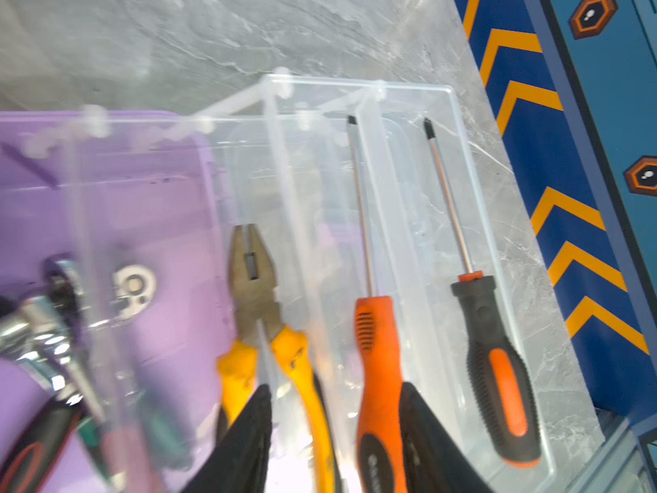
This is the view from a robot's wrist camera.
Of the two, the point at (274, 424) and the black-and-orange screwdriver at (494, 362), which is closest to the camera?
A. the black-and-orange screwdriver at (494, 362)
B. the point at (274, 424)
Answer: A.
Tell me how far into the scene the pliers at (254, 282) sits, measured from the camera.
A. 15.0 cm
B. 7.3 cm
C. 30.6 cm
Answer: A.
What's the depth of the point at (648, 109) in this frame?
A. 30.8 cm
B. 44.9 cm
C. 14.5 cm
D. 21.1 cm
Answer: A.
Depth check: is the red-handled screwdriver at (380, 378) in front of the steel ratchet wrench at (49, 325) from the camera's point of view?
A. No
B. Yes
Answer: B.
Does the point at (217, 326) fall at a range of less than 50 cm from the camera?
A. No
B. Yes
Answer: B.
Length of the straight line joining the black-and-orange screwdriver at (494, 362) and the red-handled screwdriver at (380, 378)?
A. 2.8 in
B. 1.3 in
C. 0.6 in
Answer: A.
